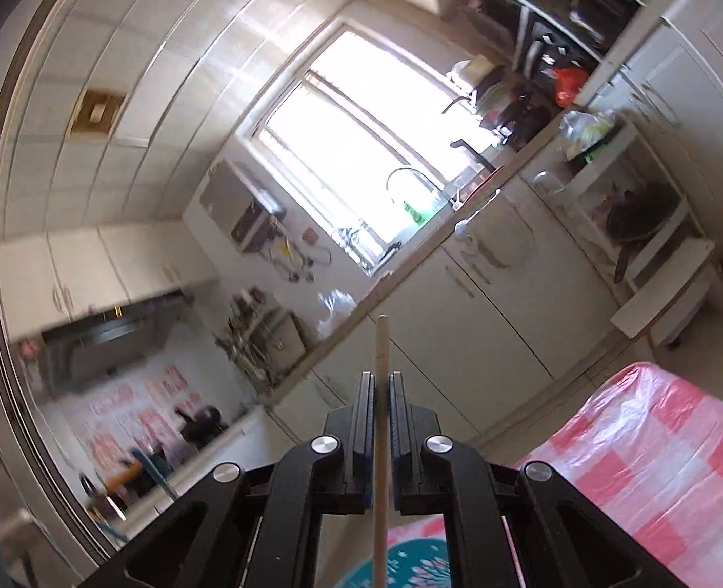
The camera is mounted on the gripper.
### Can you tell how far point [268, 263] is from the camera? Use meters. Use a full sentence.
Along the camera's viewing axis, point [268, 263] is 2.00 meters out.

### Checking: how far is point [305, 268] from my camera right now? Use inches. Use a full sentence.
The distance from the camera to point [305, 268] is 76 inches.

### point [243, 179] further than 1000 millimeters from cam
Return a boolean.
true

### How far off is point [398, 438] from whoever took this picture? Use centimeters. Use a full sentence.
The camera sees point [398, 438] at a depth of 9 centimeters.

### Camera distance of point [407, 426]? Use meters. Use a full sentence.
Point [407, 426] is at a depth of 0.09 meters.

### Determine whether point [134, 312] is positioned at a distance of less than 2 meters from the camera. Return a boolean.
true

